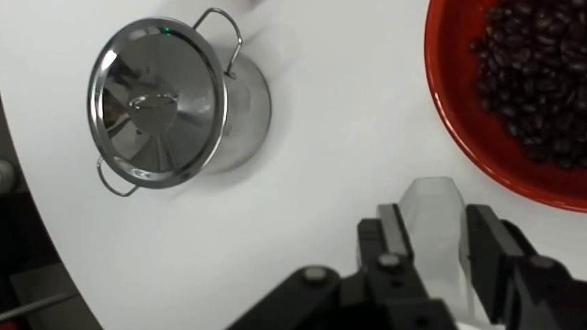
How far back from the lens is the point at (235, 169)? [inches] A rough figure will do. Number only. 14
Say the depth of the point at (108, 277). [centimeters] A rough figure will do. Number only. 41
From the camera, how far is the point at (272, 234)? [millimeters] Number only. 356
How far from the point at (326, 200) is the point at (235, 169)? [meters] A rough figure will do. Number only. 0.07
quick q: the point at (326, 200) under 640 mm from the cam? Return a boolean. true
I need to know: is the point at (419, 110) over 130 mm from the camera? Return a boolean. true
